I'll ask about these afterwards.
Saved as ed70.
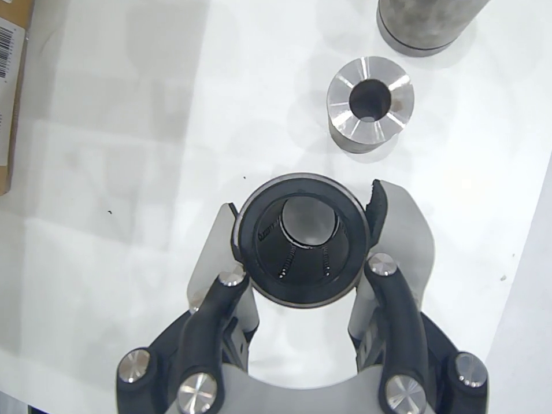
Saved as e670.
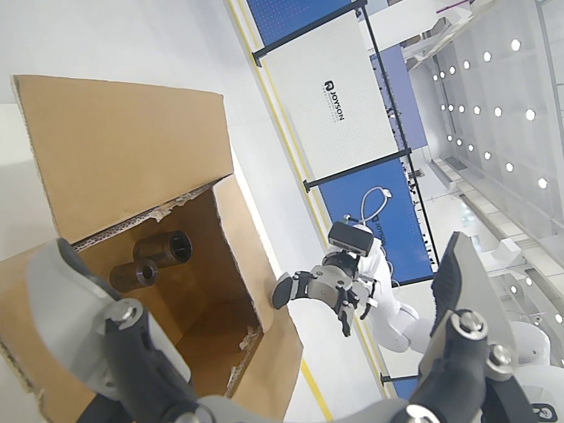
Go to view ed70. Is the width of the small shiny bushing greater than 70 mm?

no

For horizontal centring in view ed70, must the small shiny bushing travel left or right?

left

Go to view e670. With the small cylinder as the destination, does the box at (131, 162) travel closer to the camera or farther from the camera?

farther

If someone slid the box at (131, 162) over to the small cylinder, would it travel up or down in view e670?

down

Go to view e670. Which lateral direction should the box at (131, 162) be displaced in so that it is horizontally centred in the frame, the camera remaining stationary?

right

